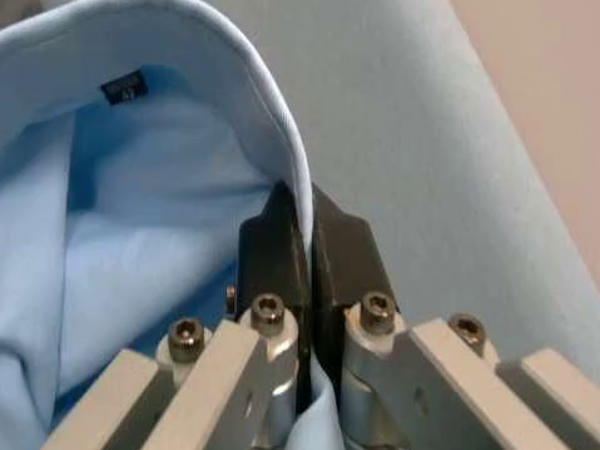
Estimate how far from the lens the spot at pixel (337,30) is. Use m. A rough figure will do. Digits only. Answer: 0.38
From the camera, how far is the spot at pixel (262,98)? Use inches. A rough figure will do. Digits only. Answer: 5
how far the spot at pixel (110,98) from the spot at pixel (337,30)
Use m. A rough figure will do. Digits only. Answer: 0.27
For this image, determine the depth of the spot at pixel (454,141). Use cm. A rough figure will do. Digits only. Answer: 36
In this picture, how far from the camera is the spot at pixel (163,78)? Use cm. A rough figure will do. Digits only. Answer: 15
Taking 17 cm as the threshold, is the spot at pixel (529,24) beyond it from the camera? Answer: yes
